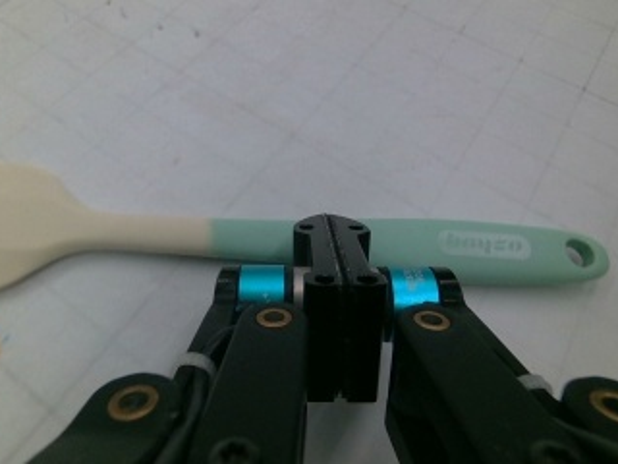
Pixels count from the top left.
What distance separates the spot at pixel (207, 126) from the camera? Tell me briefly.

That's 0.135 metres.

How far is the spot at pixel (412, 273) from where the picture was taken? Tell me briefly.

0.079 metres from the camera.

What's the distance between the spot at pixel (132, 267) and the spatula at (118, 234)? Tell me briefly.

0.011 metres or so.

Estimate the camera's range to the spatula at (118, 234). Tell me briefly.

About 0.115 metres.

What is the depth value of the spot at pixel (514, 339)? Tell me briefly.

Maybe 0.111 metres.

Measure how far the spot at pixel (412, 273) and the spot at pixel (24, 372) are from each other. Tell me briefly.

It comes to 0.094 metres.

Give me the range from the camera to the spot at pixel (132, 267). Tell me briefly.

Close to 0.112 metres.

